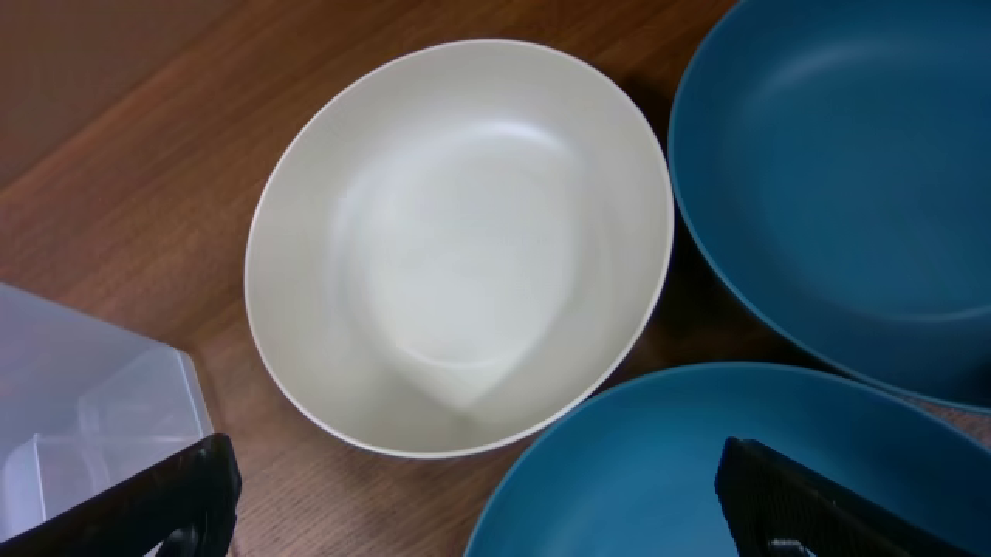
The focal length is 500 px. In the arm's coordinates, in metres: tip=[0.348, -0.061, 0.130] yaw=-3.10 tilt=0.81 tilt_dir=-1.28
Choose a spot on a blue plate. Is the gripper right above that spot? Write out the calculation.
Blue plate: pixel (607, 492)
Going straight down, the gripper lands at: (559, 461)
Error right in the image ≈ 0.015 m
Error up in the image ≈ -0.013 m
Image right, in the arm's axes = (cos(yaw), sin(yaw)) = (cos(-3.10), sin(-3.10)) = (-0.999, -0.042)
Image up, in the arm's axes = (-sin(yaw), cos(yaw)) = (0.042, -0.999)
Move = error right × image right + error up × image up = 0.015 × (-0.999, -0.042) + (-0.013) × (0.042, -0.999) = (-0.016, 0.012) m
Goal = tip + move = (0.348, -0.061) + (-0.016, 0.012) = (0.332, -0.049) m
Length of the move = √((-0.016)² + 0.012²) = 0.02000 m
Lined up (within 0.02 m)? 0.02000 ≥ 0.02, so no
